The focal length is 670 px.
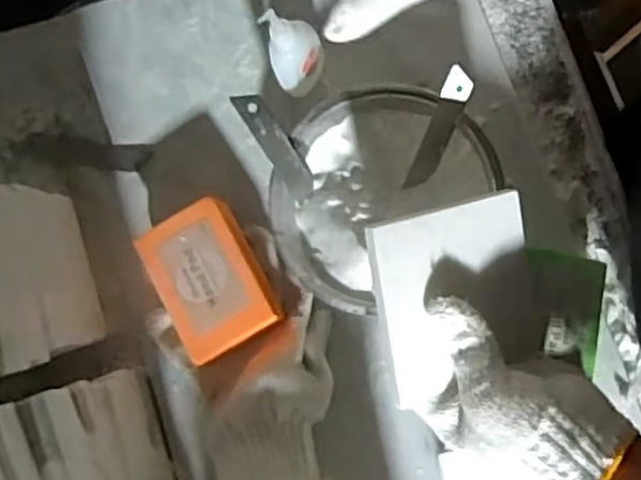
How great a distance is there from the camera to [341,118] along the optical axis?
1.494 feet

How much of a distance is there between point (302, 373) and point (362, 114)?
174 millimetres

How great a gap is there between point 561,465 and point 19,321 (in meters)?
0.29

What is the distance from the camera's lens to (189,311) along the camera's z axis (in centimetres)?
45.1

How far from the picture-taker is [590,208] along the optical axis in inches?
17.99

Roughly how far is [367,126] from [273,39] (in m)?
0.09

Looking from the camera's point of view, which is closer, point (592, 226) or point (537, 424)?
point (537, 424)

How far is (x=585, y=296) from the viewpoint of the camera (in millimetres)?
410

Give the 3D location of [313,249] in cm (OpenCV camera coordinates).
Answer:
(-0.2, 0.5, 45.3)

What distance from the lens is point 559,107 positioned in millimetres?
471

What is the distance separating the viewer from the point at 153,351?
0.49 metres

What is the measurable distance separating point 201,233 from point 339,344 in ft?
0.38

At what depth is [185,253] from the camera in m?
0.46

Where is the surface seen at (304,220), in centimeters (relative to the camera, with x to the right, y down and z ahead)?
(-0.8, -1.4, 45.7)

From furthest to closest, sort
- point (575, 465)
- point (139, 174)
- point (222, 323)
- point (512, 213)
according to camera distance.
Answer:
point (139, 174)
point (222, 323)
point (512, 213)
point (575, 465)

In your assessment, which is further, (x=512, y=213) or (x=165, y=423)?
(x=165, y=423)

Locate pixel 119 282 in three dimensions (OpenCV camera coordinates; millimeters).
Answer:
(-134, 27, 503)

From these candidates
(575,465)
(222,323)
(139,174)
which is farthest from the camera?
(139,174)

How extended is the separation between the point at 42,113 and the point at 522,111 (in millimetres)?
348

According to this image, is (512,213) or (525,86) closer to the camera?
(512,213)

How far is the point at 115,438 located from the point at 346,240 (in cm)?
17.4

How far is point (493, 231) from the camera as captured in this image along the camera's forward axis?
0.38 m

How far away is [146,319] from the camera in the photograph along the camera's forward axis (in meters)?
0.49
